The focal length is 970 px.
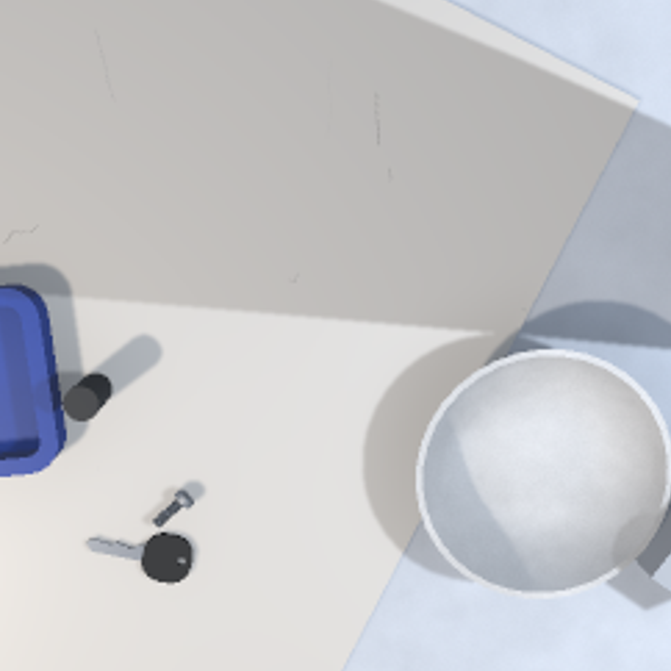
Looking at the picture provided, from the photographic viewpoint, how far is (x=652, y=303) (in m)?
0.45

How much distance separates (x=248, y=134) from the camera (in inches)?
16.76

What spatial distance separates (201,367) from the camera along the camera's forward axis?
1.446 ft

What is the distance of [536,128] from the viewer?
0.43 meters

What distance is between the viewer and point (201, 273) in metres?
0.43

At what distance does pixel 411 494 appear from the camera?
0.45m

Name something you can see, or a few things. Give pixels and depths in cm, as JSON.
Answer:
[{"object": "bowl", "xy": [544, 475], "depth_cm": 45.1}, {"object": "cap", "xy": [87, 397], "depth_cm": 40.9}, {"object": "key", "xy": [153, 555], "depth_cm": 45.1}, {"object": "bolt", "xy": [173, 508], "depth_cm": 44.3}]

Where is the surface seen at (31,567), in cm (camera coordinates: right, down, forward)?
(-14.3, 10.9, 45.2)

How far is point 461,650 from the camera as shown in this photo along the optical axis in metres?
0.47

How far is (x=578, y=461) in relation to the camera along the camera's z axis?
45.0 cm
